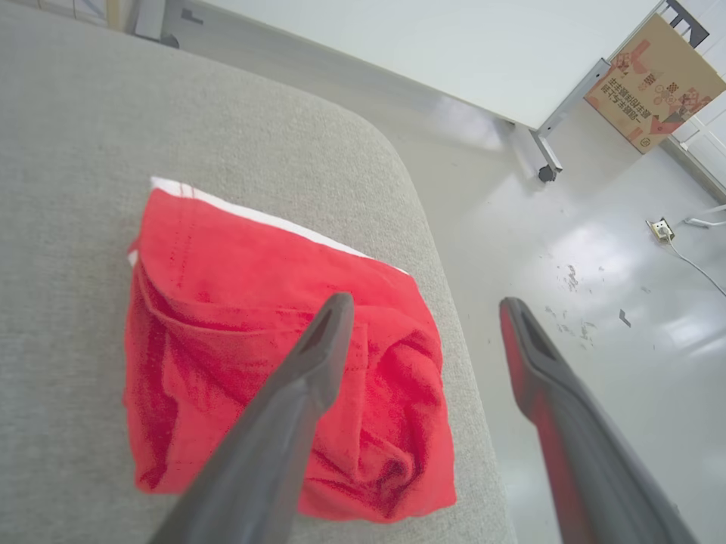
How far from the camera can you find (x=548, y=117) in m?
1.197

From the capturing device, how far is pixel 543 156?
135.9cm

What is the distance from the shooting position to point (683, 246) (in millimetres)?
1500

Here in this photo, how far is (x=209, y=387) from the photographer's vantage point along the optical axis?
0.452ft

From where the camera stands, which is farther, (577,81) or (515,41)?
(577,81)

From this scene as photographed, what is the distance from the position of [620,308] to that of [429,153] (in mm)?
760

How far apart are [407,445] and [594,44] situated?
4.172 feet

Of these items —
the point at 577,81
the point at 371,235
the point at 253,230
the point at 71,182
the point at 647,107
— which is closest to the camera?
the point at 253,230

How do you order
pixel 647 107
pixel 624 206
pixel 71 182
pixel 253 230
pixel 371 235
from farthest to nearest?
pixel 647 107 → pixel 624 206 → pixel 371 235 → pixel 71 182 → pixel 253 230

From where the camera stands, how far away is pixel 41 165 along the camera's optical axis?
0.202 meters

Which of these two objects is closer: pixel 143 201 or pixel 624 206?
pixel 143 201

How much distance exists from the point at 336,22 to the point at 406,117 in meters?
0.322

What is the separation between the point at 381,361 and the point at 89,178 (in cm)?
17.8

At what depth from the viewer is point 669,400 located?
943 millimetres

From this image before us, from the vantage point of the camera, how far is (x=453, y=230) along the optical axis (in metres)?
0.945

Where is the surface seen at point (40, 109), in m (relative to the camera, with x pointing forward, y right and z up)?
(0.218, -0.174, 0.088)

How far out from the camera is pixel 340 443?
6.05 inches

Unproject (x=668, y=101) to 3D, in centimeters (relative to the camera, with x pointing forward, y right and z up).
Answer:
(166.5, 152.7, 85.8)

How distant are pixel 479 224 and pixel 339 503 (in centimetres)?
93.7

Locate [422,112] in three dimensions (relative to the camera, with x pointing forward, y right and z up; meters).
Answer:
(1.160, 0.189, 0.500)

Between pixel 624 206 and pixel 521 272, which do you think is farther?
pixel 624 206

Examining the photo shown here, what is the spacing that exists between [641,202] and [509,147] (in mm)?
793

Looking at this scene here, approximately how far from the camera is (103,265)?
0.190 m
